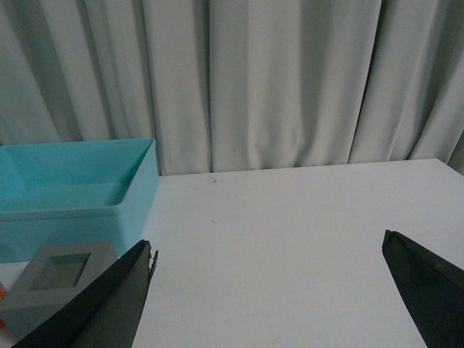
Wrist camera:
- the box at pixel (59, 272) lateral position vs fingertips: left by 22.1 cm
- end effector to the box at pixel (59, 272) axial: 16.9 cm
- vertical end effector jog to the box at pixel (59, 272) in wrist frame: down by 20.7 cm
